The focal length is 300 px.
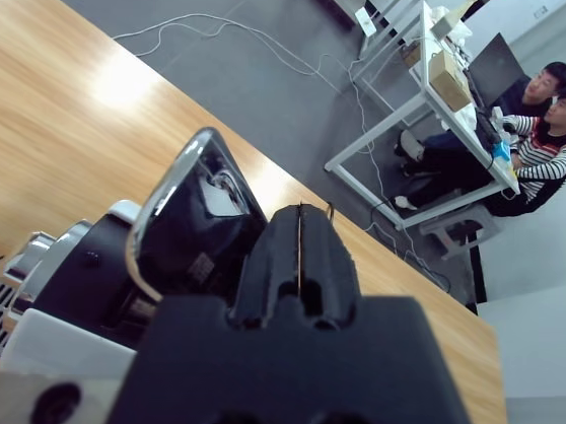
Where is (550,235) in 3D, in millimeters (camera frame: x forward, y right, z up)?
(2295, 2093, -186)

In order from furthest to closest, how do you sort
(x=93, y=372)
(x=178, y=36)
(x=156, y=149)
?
(x=178, y=36) → (x=156, y=149) → (x=93, y=372)

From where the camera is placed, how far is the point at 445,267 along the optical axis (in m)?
2.36

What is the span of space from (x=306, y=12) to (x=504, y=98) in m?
1.75

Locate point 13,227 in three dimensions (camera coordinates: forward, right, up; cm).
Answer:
(28.8, -25.8, -1.5)

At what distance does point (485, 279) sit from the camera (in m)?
2.52

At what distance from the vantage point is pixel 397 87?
124.65 inches

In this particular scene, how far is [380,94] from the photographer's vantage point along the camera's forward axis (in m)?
2.83

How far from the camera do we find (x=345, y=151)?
1815 millimetres

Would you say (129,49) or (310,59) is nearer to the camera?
(129,49)

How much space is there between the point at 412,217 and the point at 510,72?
992 mm

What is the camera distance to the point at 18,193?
11.90 inches

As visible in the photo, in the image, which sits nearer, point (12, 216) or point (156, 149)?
point (12, 216)

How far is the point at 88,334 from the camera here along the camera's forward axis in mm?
114

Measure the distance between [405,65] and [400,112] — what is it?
8.093 feet

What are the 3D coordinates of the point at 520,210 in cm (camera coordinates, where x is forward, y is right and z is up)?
(195.3, 156.7, 1.0)

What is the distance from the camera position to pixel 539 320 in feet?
6.31

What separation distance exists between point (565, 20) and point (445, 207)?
10.282 ft

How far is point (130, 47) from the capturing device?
1413 millimetres

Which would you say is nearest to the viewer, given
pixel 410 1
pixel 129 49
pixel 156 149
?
pixel 156 149

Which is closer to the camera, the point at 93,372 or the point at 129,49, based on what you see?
the point at 93,372

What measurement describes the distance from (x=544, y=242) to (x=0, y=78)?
3106 millimetres

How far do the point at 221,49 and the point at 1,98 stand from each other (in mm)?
1689
